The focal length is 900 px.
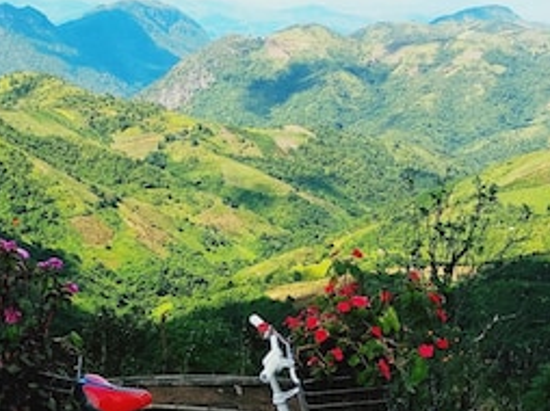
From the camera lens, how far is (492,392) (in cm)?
892

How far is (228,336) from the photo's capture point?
12.1 m

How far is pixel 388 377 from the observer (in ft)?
11.7

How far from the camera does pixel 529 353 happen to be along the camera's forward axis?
966 centimetres

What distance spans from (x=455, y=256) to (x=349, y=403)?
14.6 feet

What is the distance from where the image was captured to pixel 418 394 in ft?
25.1

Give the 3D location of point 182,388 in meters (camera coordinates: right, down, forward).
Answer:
(-0.92, 1.85, 8.97)

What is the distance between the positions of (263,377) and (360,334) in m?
0.44

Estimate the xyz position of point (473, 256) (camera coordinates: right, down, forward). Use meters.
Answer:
(1.74, 0.47, 8.43)

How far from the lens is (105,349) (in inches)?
363

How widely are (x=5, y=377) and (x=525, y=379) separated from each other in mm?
6853

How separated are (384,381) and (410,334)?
0.43m

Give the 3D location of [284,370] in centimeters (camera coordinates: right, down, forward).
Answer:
(4, 69, 375)

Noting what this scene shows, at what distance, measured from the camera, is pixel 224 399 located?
8.68 meters

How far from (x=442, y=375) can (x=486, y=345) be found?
4.12 ft

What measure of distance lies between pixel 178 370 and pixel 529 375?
12.0ft

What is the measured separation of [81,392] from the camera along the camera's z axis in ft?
11.5

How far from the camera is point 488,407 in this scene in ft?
27.3
